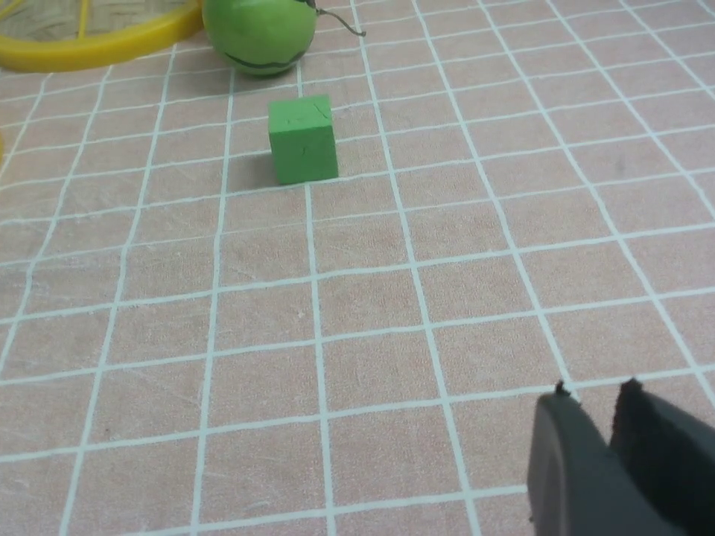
Taking point 145,289 as the reference, how far behind it is point 179,75 in depth in mm? Digits only. -> 164
is point 701,194 further away than 600 millimetres from cam -> No
Is the camera closer to point 501,113 than to point 628,285? -> No
depth from camera for point 558,142
(in mm) Digits only. -> 390
What is the depth value of point 376,513 in mm? Digits only. -> 238
